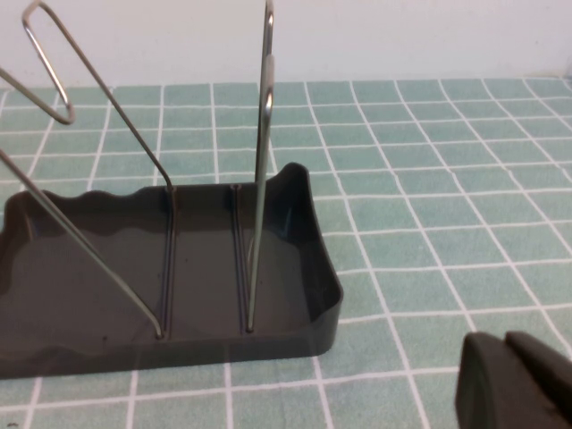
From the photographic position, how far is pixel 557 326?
350 mm

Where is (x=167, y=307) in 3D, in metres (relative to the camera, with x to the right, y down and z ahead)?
(-0.072, 0.050, 0.336)

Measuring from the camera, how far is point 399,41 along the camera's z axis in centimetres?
58.2

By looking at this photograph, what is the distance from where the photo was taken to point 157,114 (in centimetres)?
51.7

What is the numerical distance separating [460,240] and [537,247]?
0.058 meters

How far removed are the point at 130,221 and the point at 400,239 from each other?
199 mm

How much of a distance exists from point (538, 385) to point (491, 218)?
14.23 inches

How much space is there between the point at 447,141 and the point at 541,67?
211 millimetres

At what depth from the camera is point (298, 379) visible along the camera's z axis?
11.98 inches

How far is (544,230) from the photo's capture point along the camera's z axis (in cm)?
42.6

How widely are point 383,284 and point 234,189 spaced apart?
0.425 ft

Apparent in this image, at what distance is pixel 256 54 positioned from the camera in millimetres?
566

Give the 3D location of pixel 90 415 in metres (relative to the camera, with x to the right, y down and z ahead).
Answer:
(-0.099, 0.097, 0.279)

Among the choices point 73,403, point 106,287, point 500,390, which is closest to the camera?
point 500,390

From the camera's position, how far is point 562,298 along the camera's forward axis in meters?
0.370

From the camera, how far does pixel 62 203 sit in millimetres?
391

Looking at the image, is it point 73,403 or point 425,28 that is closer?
point 73,403

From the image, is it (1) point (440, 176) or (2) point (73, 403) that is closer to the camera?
(2) point (73, 403)

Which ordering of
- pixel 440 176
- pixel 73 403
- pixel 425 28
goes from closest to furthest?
pixel 73 403, pixel 440 176, pixel 425 28

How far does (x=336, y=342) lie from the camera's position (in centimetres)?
32.6

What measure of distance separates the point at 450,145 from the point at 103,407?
0.379 metres

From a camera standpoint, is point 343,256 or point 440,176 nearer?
point 343,256

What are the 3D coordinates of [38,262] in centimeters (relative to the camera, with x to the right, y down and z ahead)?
(-16.1, 2.4, 35.8)
